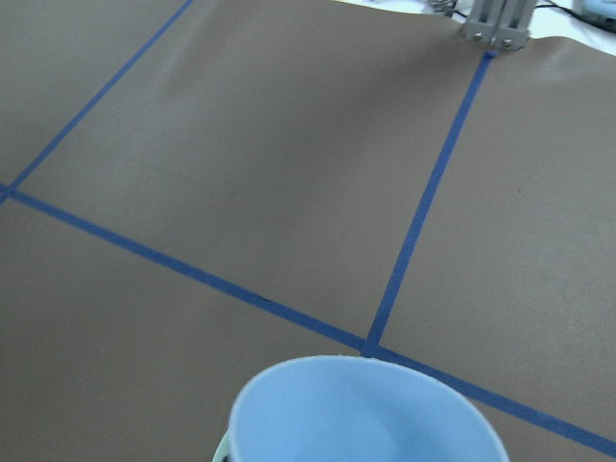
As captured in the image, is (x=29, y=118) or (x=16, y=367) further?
(x=29, y=118)

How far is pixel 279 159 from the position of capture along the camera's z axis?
1.487ft

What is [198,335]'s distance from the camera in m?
0.364

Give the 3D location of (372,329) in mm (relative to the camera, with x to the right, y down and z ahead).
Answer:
(51, 78, 353)

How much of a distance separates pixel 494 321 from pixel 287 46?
39.5cm

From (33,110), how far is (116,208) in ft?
0.677

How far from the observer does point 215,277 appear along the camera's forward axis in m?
0.390

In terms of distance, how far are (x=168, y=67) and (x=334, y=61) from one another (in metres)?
0.205

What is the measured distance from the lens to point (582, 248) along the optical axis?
0.372 m

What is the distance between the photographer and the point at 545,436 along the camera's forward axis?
30.3cm

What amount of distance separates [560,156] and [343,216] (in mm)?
216

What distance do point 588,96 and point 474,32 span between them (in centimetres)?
14.1

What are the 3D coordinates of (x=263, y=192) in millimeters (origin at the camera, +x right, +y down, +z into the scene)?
(-43, -38, 433)

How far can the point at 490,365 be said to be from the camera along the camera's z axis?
0.331m

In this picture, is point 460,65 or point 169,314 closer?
point 169,314

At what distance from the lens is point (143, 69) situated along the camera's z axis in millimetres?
550

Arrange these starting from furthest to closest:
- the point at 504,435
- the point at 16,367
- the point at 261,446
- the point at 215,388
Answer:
the point at 16,367 → the point at 215,388 → the point at 504,435 → the point at 261,446

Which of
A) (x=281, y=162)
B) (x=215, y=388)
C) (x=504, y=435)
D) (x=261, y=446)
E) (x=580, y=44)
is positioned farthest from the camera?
(x=580, y=44)

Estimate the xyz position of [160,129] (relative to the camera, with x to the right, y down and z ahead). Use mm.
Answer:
(-164, -112, 493)

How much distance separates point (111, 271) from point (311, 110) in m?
0.262

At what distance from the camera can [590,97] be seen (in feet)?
1.496

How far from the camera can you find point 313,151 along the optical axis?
45.4 centimetres

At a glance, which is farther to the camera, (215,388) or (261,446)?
(215,388)
